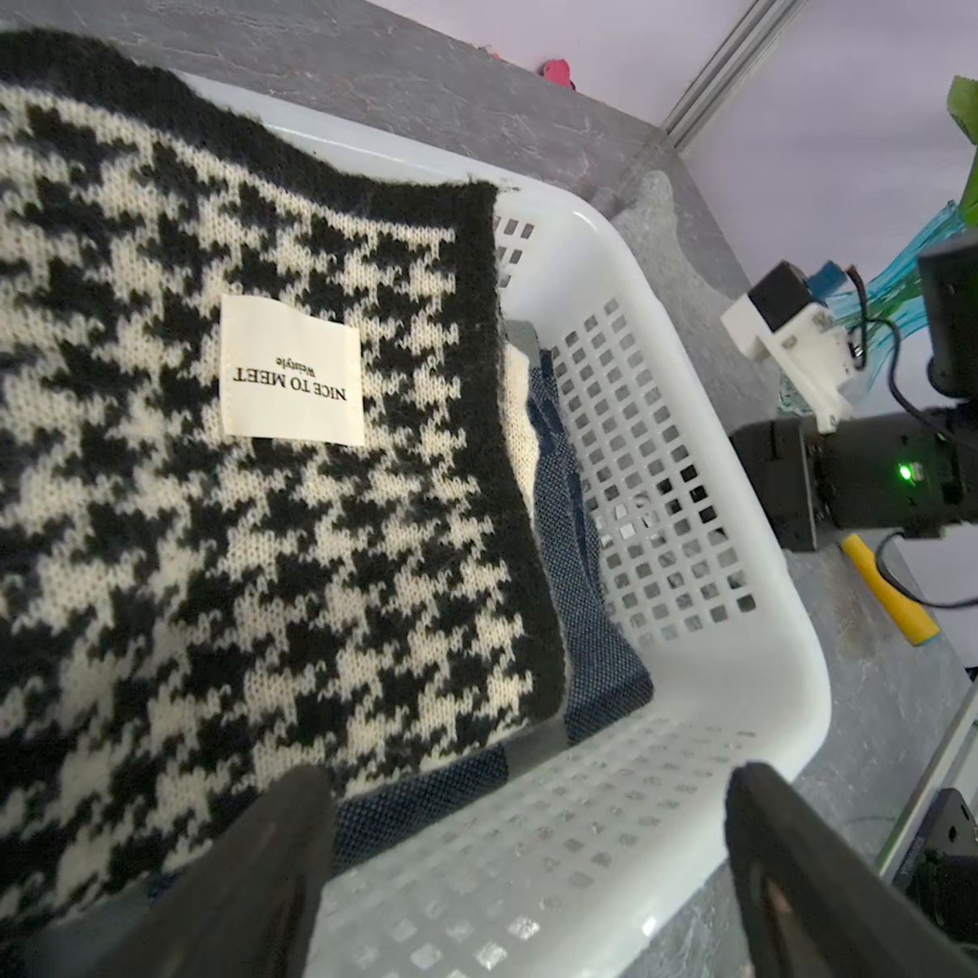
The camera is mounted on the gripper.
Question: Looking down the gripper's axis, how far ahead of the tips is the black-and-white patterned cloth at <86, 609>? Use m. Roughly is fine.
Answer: 0.05 m.

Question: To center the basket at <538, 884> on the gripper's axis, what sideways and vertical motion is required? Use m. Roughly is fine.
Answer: Right by 0.01 m, down by 0.09 m.

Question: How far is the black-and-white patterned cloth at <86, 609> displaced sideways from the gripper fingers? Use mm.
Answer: Left by 113 mm.

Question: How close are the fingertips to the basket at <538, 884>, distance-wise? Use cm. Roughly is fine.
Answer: 10 cm.

